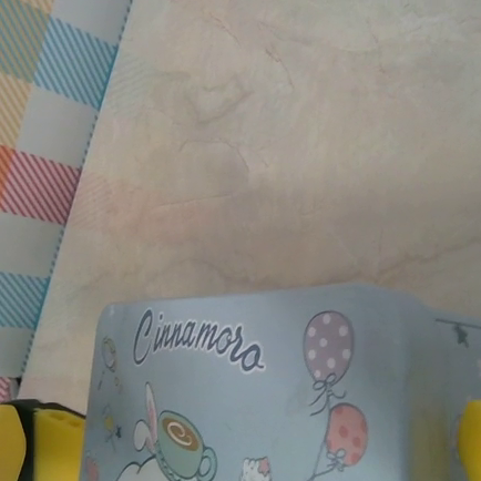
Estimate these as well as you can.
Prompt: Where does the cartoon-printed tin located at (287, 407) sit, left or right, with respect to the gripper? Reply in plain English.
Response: To center on the cartoon-printed tin located at (287, 407), the arm must translate right.

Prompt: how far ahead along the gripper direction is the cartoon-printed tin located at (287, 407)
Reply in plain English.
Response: Along where the gripper points, the separation between its tips and the cartoon-printed tin located at (287, 407) is 16 millimetres.

